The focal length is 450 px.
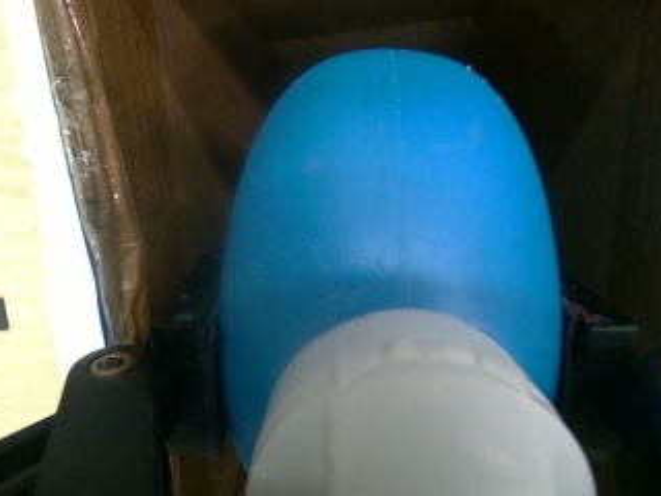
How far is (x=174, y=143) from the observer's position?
92mm

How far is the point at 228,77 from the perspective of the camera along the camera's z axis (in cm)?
13.2

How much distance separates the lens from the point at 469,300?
0.213ft

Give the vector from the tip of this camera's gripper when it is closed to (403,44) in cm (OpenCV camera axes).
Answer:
(2.6, -10.4, 9.8)

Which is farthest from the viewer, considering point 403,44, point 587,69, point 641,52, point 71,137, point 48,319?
point 48,319

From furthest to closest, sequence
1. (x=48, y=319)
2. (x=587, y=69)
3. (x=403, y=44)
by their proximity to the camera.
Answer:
(x=48, y=319)
(x=403, y=44)
(x=587, y=69)

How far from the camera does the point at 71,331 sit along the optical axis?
0.849ft

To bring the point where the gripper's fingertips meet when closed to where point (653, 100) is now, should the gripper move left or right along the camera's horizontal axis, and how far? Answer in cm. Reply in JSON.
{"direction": "right", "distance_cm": 5.1}

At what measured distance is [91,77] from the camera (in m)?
0.065

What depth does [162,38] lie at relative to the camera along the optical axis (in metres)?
0.088

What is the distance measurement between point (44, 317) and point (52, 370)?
0.036 metres

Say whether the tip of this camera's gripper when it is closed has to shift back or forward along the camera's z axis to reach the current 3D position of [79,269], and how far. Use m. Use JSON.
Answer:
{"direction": "forward", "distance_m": 0.134}

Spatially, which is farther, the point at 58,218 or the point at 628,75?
the point at 58,218

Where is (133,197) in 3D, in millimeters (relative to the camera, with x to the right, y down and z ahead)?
(-33, -8, 74)

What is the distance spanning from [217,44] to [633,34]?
9.9 centimetres

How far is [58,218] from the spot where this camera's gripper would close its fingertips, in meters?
0.203

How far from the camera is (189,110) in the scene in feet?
0.329

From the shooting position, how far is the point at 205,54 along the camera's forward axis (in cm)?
11.4

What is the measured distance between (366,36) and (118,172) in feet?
0.556

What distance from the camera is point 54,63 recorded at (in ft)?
0.205

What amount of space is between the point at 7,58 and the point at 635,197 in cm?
29.2

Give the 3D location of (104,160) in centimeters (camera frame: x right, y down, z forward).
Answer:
(-3.5, -1.3, 6.8)

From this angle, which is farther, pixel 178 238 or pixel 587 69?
pixel 587 69

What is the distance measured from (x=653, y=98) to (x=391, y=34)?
0.486 ft

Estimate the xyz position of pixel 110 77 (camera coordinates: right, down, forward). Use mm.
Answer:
(-34, -27, 69)

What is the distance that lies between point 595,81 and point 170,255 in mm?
101

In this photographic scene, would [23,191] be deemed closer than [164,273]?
No
